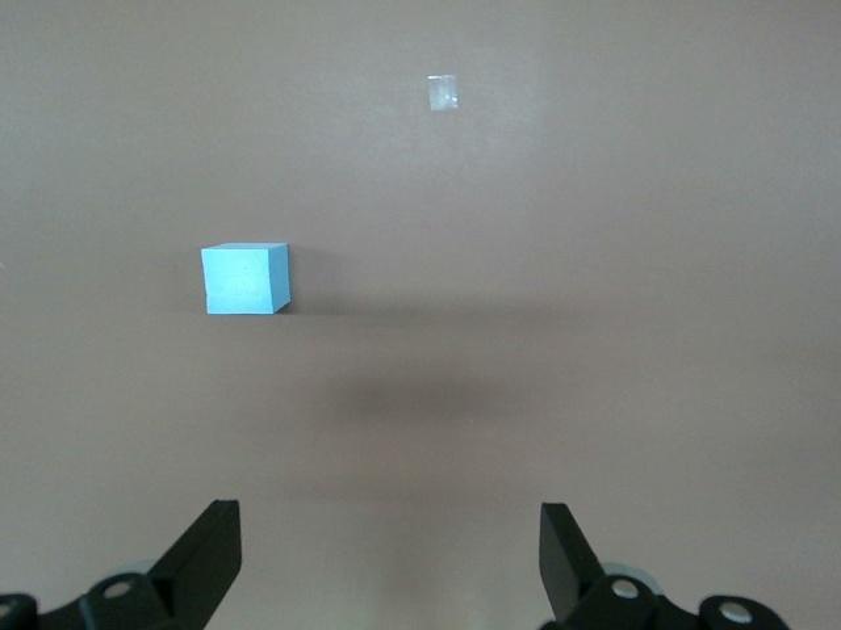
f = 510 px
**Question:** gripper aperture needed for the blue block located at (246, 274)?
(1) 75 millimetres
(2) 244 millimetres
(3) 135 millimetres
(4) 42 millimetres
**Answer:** (1)

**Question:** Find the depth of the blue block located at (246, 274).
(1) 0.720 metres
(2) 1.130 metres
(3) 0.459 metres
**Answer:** (3)

